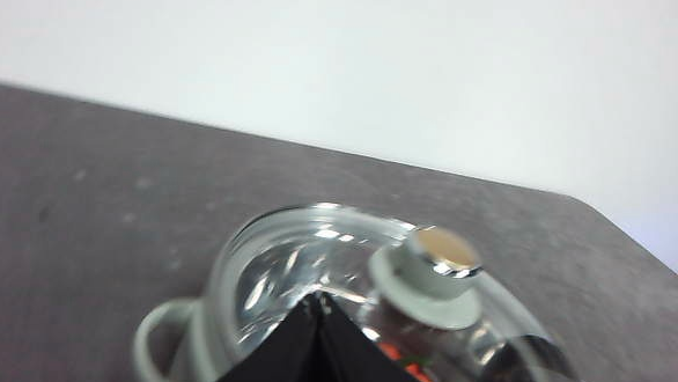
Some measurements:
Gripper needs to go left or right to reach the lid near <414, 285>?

right

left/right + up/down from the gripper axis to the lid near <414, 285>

5.5 cm to the right, then 7.4 cm down

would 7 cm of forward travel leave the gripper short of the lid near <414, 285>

yes

